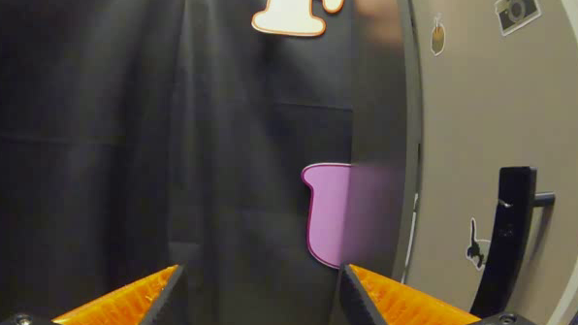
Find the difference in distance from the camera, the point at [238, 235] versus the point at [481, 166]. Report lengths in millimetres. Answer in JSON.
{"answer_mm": 468}
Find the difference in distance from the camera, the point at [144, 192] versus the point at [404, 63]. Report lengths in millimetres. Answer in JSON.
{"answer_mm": 157}
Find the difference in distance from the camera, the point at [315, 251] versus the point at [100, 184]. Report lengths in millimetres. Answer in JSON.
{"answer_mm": 362}
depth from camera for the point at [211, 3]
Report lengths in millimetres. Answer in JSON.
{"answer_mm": 661}
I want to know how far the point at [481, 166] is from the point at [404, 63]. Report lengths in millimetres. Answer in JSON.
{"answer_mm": 182}
